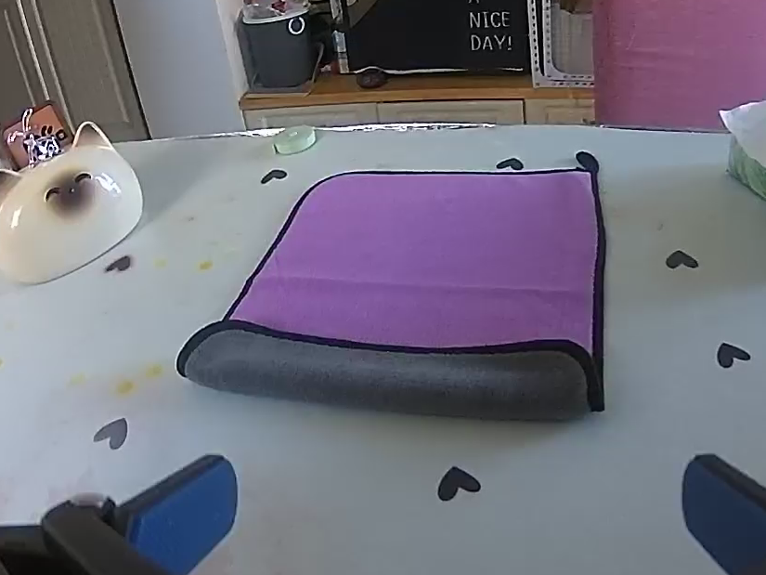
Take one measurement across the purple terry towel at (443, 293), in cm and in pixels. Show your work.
Real size ≈ 29.1 cm
Edges: (240, 295), (600, 293)
Size in pixels = √((600 - 240)² + (295 - 293)²) = 360 px
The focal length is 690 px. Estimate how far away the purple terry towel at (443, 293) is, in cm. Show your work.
Depth = focal length × real size / size in pixels = 690 × 29.1 / 360 = 55.8 cm
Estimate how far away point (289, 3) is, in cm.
215.9
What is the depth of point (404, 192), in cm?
66.4
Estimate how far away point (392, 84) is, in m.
2.217
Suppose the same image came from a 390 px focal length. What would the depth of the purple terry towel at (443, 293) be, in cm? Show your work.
Depth = focal length × real size / size in pixels = 390 × 29.1 / 360 = 31.5 cm
